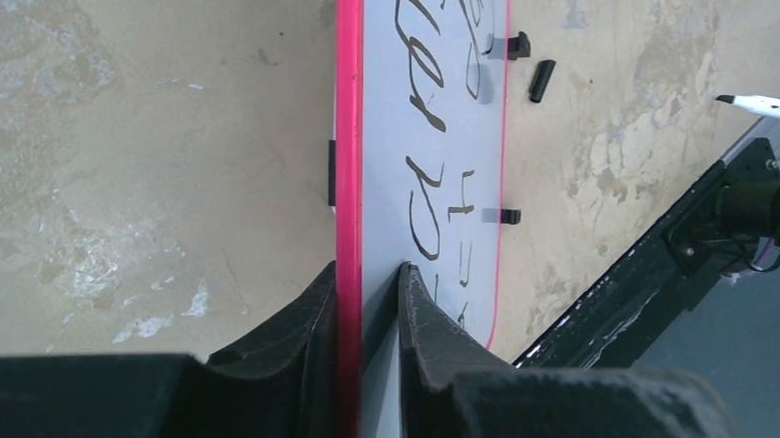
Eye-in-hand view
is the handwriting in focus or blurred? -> mostly in focus
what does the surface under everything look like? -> worn beige with scuffed patches
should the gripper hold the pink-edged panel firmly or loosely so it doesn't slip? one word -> firmly
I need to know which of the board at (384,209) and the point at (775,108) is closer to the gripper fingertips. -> The board.
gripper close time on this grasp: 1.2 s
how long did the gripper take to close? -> 1.2 s
